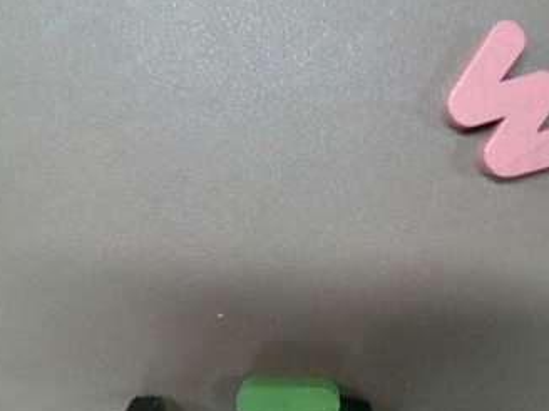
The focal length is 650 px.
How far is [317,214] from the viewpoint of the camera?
152 mm

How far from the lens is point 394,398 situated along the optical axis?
0.15 meters

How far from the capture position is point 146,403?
0.16 metres

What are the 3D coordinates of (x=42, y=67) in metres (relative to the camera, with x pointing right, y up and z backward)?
(-0.055, 0.033, -0.154)

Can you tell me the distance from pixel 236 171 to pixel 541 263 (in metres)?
0.07

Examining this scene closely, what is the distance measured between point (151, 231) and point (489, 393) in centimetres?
8.9

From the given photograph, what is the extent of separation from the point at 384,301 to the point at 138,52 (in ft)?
0.27

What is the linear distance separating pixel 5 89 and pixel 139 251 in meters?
0.05

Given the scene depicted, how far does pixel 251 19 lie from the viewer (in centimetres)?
15.0

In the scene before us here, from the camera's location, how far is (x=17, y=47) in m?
0.15

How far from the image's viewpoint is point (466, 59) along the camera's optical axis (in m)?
0.15

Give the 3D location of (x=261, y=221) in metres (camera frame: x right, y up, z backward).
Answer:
(-0.003, -0.004, -0.153)

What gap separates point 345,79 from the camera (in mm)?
150

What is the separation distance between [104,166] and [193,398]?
59 mm

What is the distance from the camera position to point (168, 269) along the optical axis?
15.5cm

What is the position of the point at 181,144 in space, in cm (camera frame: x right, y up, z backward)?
(-2.2, 1.4, -15.3)

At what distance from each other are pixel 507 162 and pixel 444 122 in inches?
0.68

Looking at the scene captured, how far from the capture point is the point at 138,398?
0.16 metres
